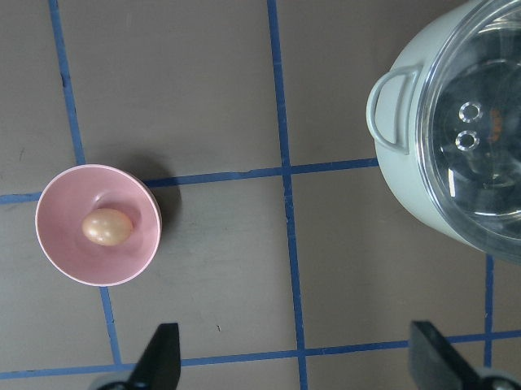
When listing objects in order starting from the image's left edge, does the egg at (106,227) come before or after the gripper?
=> before
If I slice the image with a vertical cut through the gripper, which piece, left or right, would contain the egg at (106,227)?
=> left
